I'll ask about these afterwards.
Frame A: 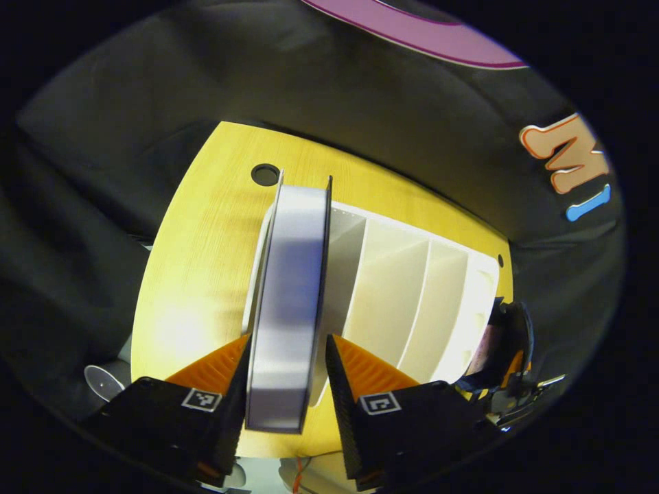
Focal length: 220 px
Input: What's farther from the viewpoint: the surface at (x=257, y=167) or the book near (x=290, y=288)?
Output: the surface at (x=257, y=167)
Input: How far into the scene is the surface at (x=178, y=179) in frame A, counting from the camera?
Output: 16 inches
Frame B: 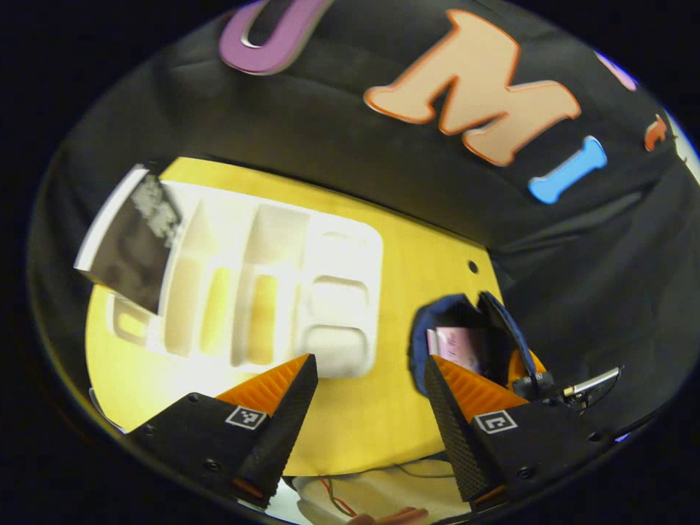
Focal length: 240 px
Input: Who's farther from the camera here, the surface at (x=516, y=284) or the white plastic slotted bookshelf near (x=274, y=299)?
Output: the surface at (x=516, y=284)
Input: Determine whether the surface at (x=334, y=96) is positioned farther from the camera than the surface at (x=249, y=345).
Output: no
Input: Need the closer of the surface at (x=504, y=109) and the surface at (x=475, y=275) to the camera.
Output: the surface at (x=504, y=109)
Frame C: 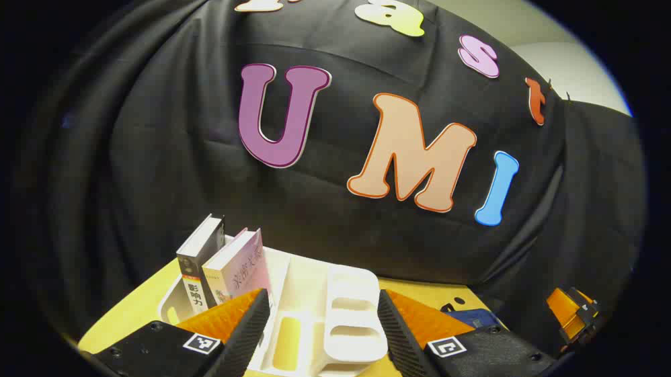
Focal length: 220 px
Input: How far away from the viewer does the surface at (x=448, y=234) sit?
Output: 24 inches
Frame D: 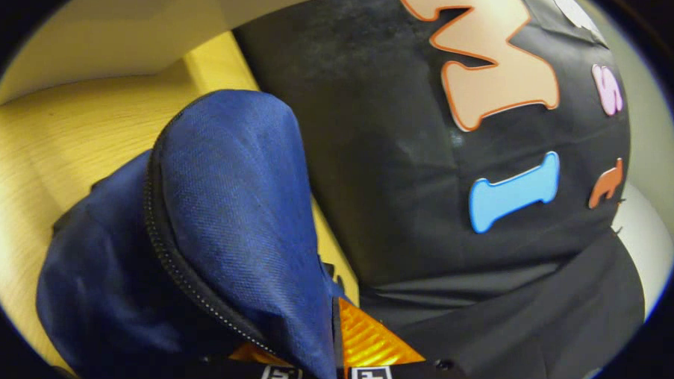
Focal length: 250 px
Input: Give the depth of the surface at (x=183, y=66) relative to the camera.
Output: 8 inches
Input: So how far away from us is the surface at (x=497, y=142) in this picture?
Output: 15 inches
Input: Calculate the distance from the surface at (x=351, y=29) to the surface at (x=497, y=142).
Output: 14 inches
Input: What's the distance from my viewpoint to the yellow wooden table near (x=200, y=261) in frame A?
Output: 11 inches
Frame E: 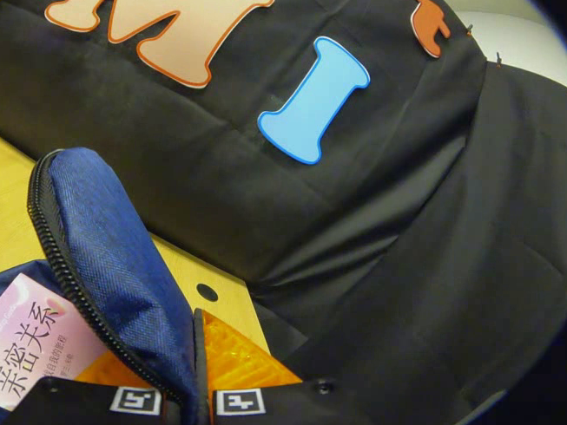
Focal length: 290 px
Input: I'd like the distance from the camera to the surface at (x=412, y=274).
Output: 28 inches
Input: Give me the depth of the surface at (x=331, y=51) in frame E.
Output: 19 inches
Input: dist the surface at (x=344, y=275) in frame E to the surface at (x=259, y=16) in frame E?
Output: 28 inches
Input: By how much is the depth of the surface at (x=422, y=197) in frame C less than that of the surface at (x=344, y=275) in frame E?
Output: 8 inches
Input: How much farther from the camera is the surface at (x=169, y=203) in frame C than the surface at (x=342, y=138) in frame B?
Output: 5 inches
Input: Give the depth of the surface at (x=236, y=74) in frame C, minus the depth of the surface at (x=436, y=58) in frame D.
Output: 5 inches
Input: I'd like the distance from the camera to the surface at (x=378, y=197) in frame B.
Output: 22 inches
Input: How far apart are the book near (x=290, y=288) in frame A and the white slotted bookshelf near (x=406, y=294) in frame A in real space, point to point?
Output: 6 inches
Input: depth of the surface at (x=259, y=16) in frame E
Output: 15 inches
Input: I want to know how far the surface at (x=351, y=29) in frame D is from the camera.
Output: 13 inches
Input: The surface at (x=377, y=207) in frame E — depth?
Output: 27 inches
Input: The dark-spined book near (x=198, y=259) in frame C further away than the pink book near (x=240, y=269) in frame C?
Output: no
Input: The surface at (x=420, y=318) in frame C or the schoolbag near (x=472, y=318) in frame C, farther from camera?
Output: the schoolbag near (x=472, y=318) in frame C
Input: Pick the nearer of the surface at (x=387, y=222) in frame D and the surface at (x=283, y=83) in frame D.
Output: the surface at (x=283, y=83) in frame D
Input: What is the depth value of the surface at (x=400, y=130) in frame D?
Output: 16 inches
